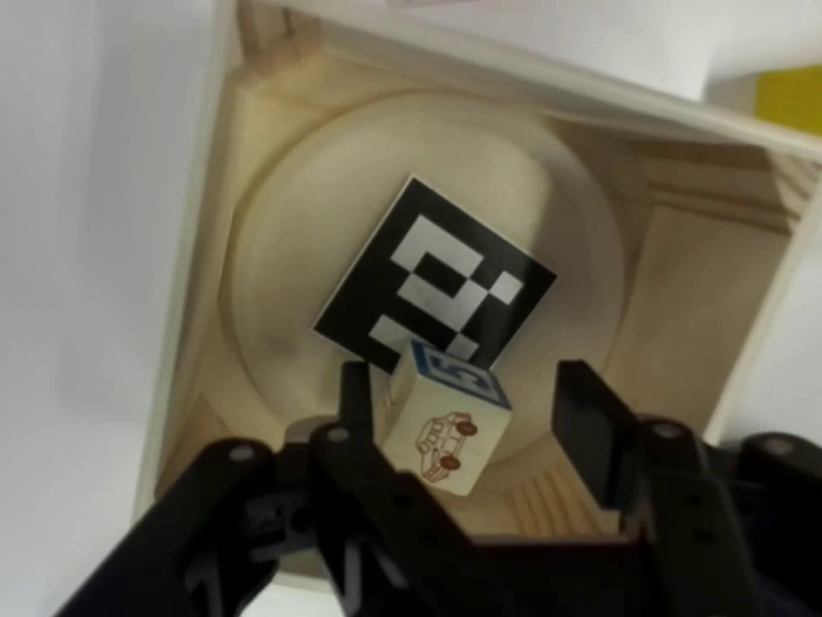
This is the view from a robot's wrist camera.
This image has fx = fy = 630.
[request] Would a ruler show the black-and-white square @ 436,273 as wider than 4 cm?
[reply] yes
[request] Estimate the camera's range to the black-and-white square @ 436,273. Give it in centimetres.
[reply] Roughly 18.2 cm from the viewpoint.
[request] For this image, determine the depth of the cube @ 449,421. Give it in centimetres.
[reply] The camera is 16.5 cm from the cube @ 449,421.
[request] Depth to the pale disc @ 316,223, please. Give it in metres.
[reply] It's about 0.177 m away.
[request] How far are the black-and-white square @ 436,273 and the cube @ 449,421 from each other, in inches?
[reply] Looks like 1.7 in.
